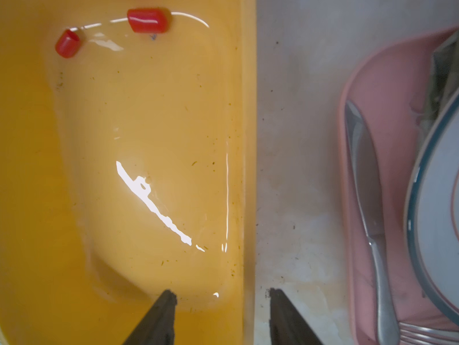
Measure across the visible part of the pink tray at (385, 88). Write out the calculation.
Real size ≈ 18.9 cm
Edge pixels: (396, 43), (399, 320)
Size in pixels = √((399 − 396)² + (320 − 43)²) = 277 px
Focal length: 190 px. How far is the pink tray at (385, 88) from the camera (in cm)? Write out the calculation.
Depth = focal length × real size / size in pixels = 190 × 18.9 / 277 = 13.0 cm
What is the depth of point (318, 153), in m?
0.140
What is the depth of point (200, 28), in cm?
13.0
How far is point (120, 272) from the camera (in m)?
0.176
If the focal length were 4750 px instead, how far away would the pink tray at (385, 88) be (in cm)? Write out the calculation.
Depth = focal length × real size / size in pixels = 4750 × 18.9 / 277 = 324.1 cm
